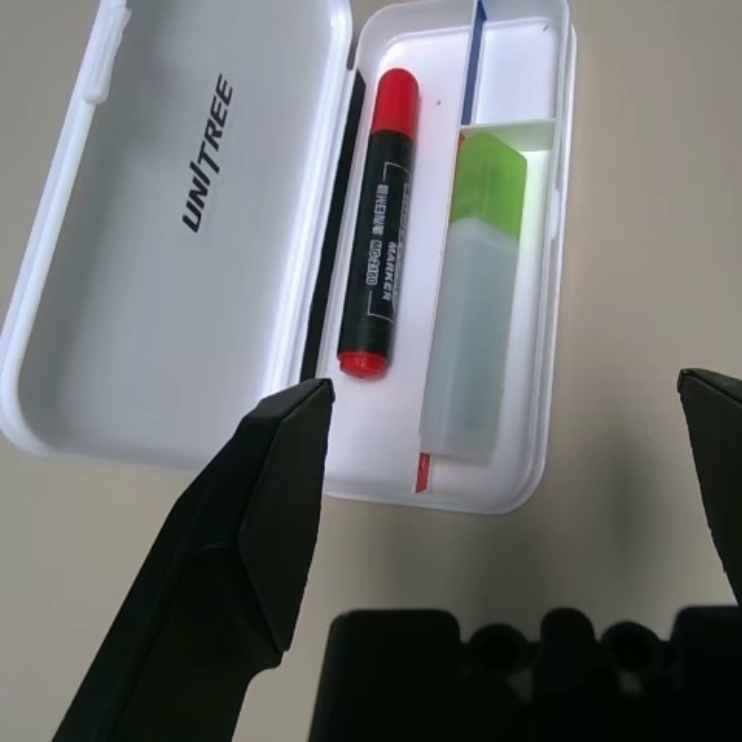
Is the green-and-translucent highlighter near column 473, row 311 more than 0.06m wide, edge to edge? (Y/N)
N.
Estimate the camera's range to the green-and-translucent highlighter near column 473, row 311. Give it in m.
0.199m.
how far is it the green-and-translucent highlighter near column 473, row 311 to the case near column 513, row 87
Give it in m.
0.100m.
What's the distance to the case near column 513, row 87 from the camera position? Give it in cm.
23.7cm.
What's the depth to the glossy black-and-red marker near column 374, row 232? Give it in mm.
218mm.
